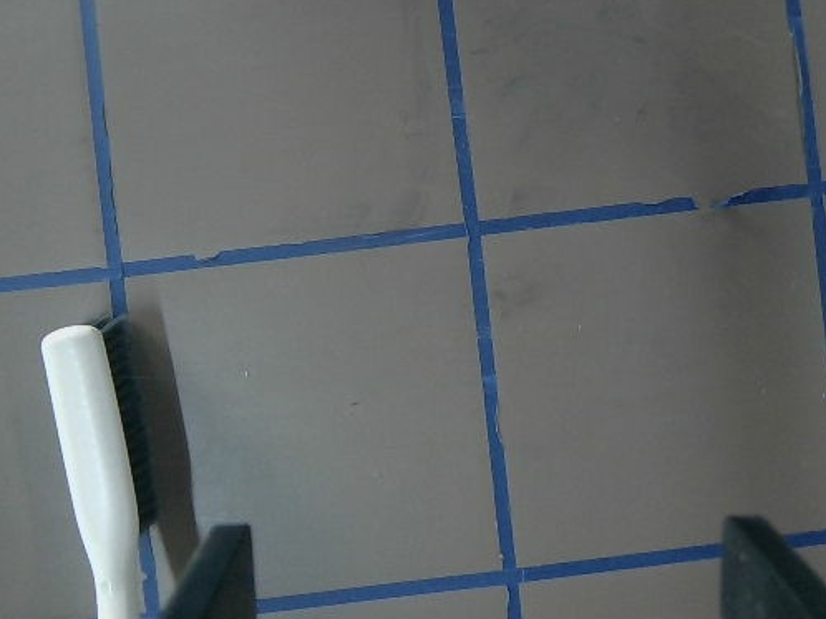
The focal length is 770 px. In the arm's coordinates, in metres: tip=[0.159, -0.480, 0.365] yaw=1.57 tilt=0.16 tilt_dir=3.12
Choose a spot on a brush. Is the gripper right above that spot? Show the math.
Brush: at (97, 404)
Going straight down, the gripper lands at: (445, 376)
Error right in the picture ≈ -0.216 m
Error up in the picture ≈ -0.008 m
Picture right, in the arm's axes = (cos(yaw), sin(yaw)) = (cos(1.57), sin(1.57)) = (0.001, 1.000)
Picture up, in the arm's axes = (-sin(yaw), cos(yaw)) = (-1.000, 0.001)
Move = error right · picture right + error up · picture up = -0.216 · (0.001, 1.000) + (-0.008) · (-1.000, 0.001) = (0.008, -0.216) m
Target = tip + move = (0.159, -0.480) + (0.008, -0.216) = (0.167, -0.696) m
Length of the move = √(0.008² + (-0.216)²) = 0.216 m
Lined up (within 0.02 m)? 0.216 ≥ 0.02, so no
